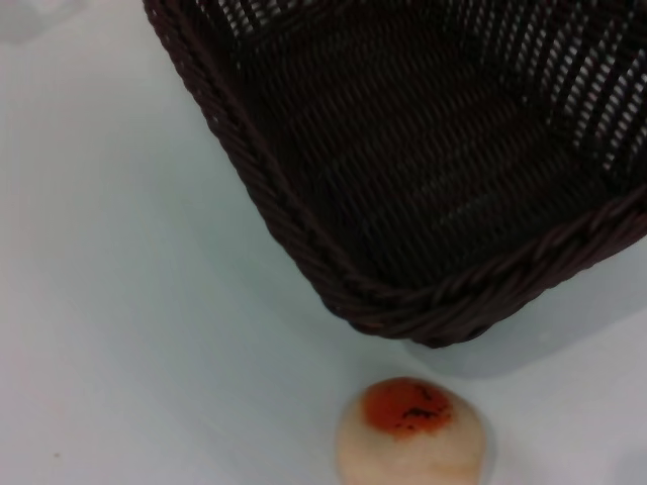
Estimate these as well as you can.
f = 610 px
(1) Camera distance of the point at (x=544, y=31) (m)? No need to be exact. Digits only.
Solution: 0.33
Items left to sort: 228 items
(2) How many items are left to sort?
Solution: There are 228 items left to sort.
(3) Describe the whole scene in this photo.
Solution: A dark brown woven basket with a braided rim sits empty on a pale, whitish surface. Near its corner is a round, cream-colored item that looks like a bun, with a reddish-orange patch and small dark specks on top. The bun-like item is partly cut off by the bottom edge of the photo.
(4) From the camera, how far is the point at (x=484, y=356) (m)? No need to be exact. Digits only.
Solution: 0.29
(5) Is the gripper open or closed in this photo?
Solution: The gripper can't be seen in this photo, so there's no telling whether it is open or closed.
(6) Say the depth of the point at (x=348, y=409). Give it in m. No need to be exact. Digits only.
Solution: 0.26
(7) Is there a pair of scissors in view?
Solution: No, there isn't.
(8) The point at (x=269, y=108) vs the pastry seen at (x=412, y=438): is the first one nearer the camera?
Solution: No
